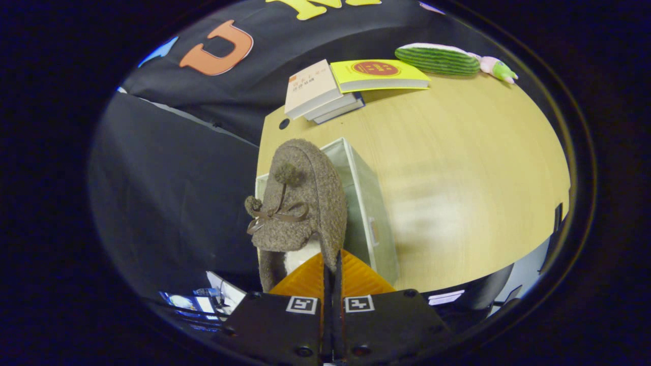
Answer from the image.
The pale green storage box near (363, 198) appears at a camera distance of 19.0 cm.
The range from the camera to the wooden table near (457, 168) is 27.4 cm.
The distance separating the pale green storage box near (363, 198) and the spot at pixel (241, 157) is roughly 91.6 cm.
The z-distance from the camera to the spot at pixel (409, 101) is 34.7 cm.
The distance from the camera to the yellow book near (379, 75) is 31.9 cm.
